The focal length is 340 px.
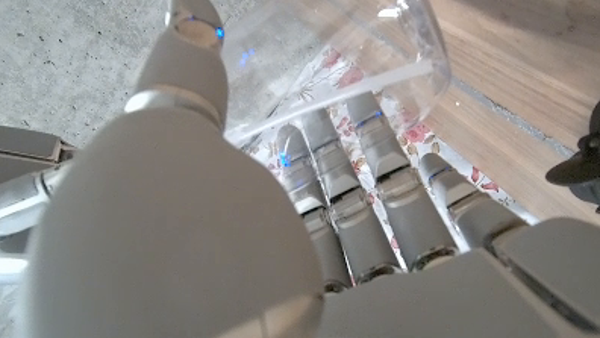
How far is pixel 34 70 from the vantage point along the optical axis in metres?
0.680

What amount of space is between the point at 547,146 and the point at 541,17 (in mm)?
131

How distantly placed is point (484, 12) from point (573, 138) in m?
0.098

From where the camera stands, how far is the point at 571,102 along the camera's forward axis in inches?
7.24

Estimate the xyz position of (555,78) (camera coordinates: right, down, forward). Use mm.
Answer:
(139, -45, 180)

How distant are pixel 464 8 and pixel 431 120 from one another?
32.1 centimetres

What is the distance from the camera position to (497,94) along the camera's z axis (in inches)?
10.06

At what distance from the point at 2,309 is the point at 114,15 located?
2.696 feet

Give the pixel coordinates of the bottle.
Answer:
(347,34)

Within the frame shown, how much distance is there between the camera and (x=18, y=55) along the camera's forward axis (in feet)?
2.162

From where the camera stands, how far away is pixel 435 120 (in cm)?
48.6

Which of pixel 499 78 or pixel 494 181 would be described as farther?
pixel 494 181

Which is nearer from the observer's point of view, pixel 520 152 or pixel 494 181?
pixel 520 152

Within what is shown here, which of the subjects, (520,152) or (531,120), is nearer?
(531,120)

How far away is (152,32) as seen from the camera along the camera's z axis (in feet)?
2.407

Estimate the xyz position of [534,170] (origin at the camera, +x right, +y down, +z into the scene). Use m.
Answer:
(0.226, 0.002, 0.314)

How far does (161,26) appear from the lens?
0.734 meters

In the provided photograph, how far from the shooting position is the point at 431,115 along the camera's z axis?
492mm
